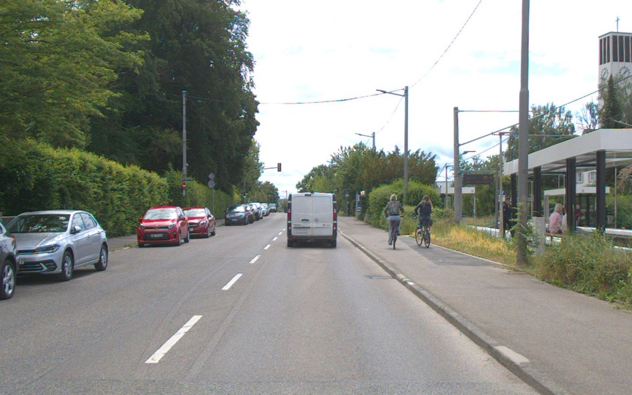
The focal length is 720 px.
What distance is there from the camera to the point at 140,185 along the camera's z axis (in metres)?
37.4

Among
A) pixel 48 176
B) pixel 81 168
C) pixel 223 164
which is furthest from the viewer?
pixel 223 164

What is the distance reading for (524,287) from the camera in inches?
525

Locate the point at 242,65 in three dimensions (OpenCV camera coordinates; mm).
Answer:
(-7055, -12062, 68771)

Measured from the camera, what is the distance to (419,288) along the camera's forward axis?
1304 cm

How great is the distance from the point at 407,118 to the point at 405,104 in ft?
3.04

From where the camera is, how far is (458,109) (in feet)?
123

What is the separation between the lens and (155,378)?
653 centimetres

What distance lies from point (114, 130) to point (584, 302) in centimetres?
4992

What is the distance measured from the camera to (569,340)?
800 cm

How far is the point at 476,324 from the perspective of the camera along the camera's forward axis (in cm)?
896

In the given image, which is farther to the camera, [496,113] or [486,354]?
[496,113]

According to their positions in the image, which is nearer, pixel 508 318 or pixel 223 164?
pixel 508 318

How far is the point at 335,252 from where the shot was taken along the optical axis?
24501mm

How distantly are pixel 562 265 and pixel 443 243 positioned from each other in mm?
13722

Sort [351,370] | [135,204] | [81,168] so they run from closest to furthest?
[351,370], [81,168], [135,204]

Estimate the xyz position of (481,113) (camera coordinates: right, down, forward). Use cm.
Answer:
(868, -420, 3739)

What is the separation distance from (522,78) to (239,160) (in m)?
63.9

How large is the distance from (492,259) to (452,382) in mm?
13862

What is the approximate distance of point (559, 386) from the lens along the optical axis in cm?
585

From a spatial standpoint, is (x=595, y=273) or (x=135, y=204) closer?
(x=595, y=273)

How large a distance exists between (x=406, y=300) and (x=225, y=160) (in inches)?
2577

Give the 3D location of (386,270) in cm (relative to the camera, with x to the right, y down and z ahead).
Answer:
(176, 172, 1762)
